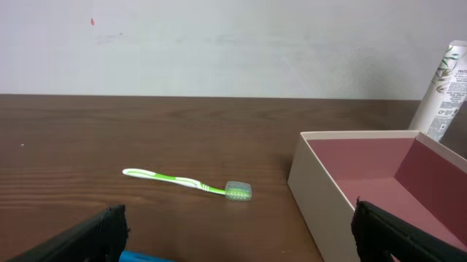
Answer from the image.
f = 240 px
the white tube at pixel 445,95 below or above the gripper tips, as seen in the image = Above.
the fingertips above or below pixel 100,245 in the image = Above.
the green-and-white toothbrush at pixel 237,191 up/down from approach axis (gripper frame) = 14 cm down.
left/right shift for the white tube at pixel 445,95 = 32 cm to the right.
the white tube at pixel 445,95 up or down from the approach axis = Down.
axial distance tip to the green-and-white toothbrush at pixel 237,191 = 18 cm.
